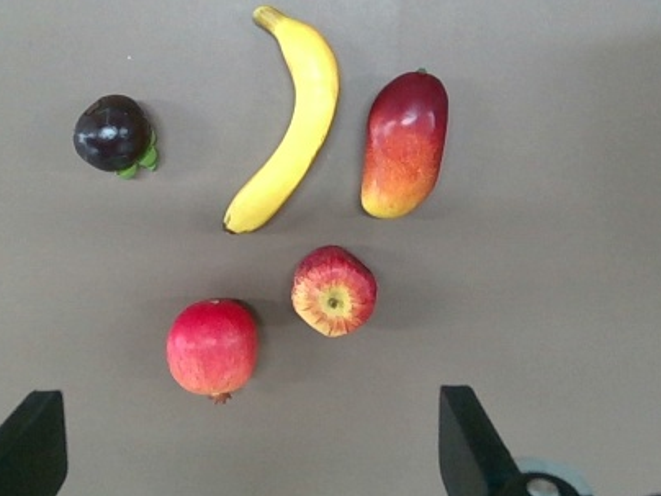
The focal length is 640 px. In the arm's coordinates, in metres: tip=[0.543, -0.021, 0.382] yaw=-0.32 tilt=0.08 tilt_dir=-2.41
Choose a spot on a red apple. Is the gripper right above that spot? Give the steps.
Red apple: pixel (336, 287)
Where the gripper would land: (300, 171)
Error right in the picture ≈ 0.028 m
Error up in the picture ≈ -0.090 m
Picture right, in the arm's axes = (cos(yaw), sin(yaw)) = (cos(-0.32), sin(-0.32)) = (0.949, -0.315)
Picture up, in the arm's axes = (-sin(yaw), cos(yaw)) = (0.315, 0.949)
Move = error right × picture right + error up × picture up = 0.028 × (0.949, -0.315) + (-0.090) × (0.315, 0.949) = (-0.002, -0.094) m
New position = tip + move = (0.543, -0.021) + (-0.002, -0.094) = (0.541, -0.115) m
Length of the move = √((-0.002)² + (-0.094)²) = 0.094 m
Lined up (within 0.02 m)? 0.094 ≥ 0.02, so no
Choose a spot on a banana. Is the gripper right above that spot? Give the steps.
Banana: pixel (308, 53)
Where the gripper would land: (300, 171)
Error right in the picture ≈ 0.008 m
Error up in the picture ≈ 0.094 m
Picture right, in the arm's axes = (cos(yaw), sin(yaw)) = (cos(-0.32), sin(-0.32)) = (0.949, -0.315)
Picture up, in the arm's axes = (-sin(yaw), cos(yaw)) = (0.315, 0.949)
Move = error right × picture right + error up × picture up = 0.008 × (0.949, -0.315) + 0.094 × (0.315, 0.949) = (0.037, 0.087) m
New position = tip + move = (0.543, -0.021) + (0.037, 0.087) = (0.580, 0.066) m
Length of the move = √(0.037² + 0.087²) = 0.095 m
Lined up (within 0.02 m)? 0.095 ≥ 0.02, so no
